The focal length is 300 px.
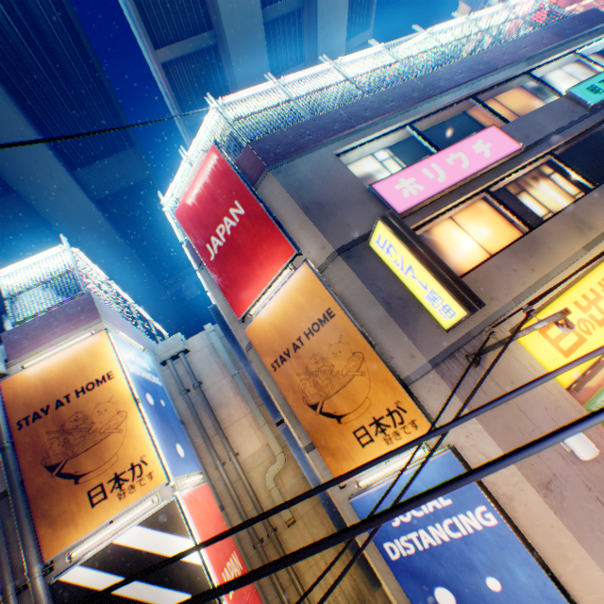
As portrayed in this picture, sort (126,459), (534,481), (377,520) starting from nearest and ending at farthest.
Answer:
1. (377,520)
2. (534,481)
3. (126,459)

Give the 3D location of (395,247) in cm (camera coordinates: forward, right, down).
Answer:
(602, 187, -108)

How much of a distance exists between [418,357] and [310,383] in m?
2.48

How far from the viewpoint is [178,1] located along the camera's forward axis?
14164 mm

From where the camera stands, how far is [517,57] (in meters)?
10.5

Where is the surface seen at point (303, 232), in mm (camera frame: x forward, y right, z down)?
(7184, 34, -1650)

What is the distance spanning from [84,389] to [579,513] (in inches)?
406

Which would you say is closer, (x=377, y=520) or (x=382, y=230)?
(x=377, y=520)

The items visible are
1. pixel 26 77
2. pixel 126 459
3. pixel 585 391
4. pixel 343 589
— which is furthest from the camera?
pixel 26 77

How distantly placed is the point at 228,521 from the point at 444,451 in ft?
24.6

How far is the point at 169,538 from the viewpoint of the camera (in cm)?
639

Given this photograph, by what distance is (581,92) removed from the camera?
966 centimetres

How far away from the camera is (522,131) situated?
8797mm

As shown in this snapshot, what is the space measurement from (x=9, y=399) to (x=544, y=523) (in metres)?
11.4

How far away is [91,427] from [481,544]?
845cm

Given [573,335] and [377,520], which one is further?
[573,335]

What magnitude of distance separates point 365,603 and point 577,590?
6.61m

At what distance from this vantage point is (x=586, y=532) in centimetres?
466

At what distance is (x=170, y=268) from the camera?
98.6 feet

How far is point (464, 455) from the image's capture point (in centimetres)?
542

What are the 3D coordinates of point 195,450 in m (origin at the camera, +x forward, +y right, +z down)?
(10.16, -3.57, 5.00)

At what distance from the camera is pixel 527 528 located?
4.95m
